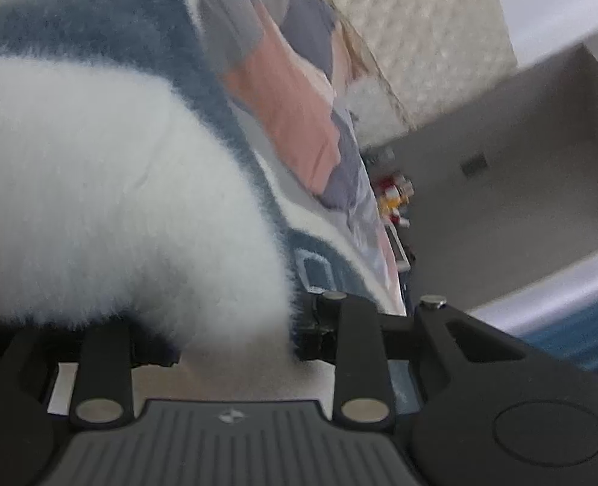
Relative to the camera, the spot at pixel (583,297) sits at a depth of 1617 millimetres.
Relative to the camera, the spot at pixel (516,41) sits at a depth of 1052 millimetres.
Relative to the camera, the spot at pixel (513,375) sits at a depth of 73 millimetres.
